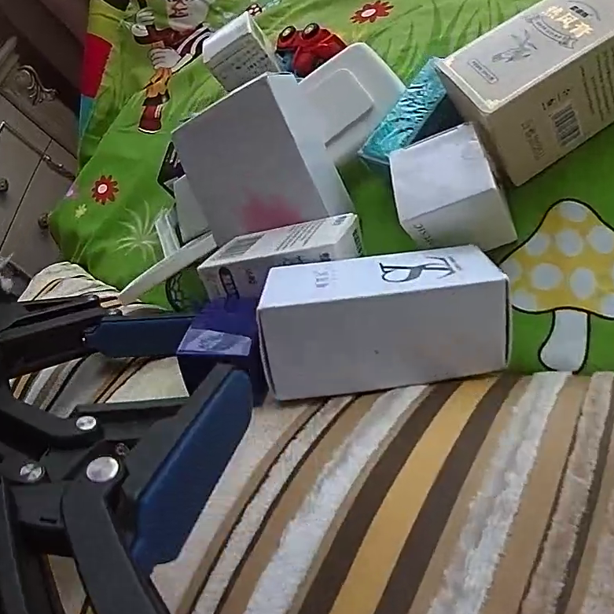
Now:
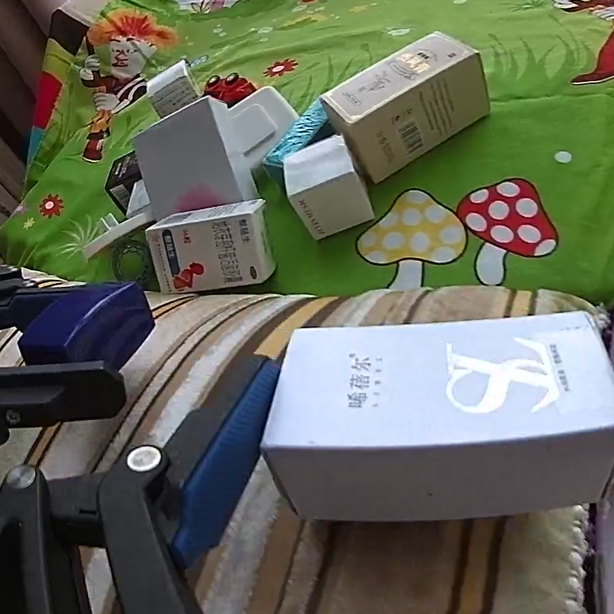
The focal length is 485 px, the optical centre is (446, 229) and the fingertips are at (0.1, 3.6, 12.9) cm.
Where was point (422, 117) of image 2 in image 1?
[581, 98]
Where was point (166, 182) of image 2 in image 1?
[223, 191]
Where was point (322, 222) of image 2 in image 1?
[441, 243]
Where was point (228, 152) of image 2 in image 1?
[302, 151]
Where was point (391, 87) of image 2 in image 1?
[540, 57]
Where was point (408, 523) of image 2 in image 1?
out of view
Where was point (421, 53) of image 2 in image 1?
[575, 8]
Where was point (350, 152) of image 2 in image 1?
[485, 150]
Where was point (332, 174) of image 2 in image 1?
[466, 189]
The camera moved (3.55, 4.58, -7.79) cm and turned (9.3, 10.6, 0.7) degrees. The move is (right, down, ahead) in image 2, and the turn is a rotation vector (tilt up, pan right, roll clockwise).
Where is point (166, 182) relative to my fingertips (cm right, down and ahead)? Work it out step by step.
Same point in image 1: (223, 191)
Lens distortion: noticeable, but triangulation still works here
With the camera's turn undone = (223, 191) rotated by (-9.3, -10.6, -0.7) degrees = (102, 274)
Parallax in y = 274 − 182 = 92 px
Pixels from centre = 274 − 229 = 45 px
Depth = (focal length × move down − pixels from centre × move ahead) / parallax = (485 × 4.58 − 45 × (-7.79)) / 92 = (2221.3 − (-350.55)) / 92 = 2571.85 / 92 = 28.0 cm
Right of the camera ≈ -18.5 cm
Down from the camera ≈ -3.0 cm
Offset = (right, down, depth) − fingertips = (-18.5, -3.0, 28.0) − (0.1, 3.6, 12.9) = (-18.6, -6.6, 15.1) cm
Between the fingers? no
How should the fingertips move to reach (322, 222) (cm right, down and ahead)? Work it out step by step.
Same point in image 1: (441, 243)
Lens distortion: small
With the camera's turn undone = (441, 243) rotated by (-9.3, -10.6, -0.7) degrees = (350, 325)
Parallax in y = 325 − 222 = 103 px
Pixels from centre = 325 − 229 = 96 px
Depth = (focal length × move down − pixels from centre × move ahead) / parallax = (485 × 4.58 − 96 × (-7.79)) / 103 = (2221.3 − (-747.84)) / 103 = 2969.14 / 103 = 28.8 cm
Right of the camera = (x − centre x) × depth / focal length = (322 − 446) × 28.8 / 485 = -7.4 cm
Down from the camera = (y − centre y) × depth / focal length = (222 − 229) × 28.8 / 485 = -0.4 cm
Offset = (right, down, depth) − fingertips = (-7.4, -0.4, 28.8) − (0.1, 3.6, 12.9) = (-7.5, -4.0, 15.9) cm
Between the fingers? no
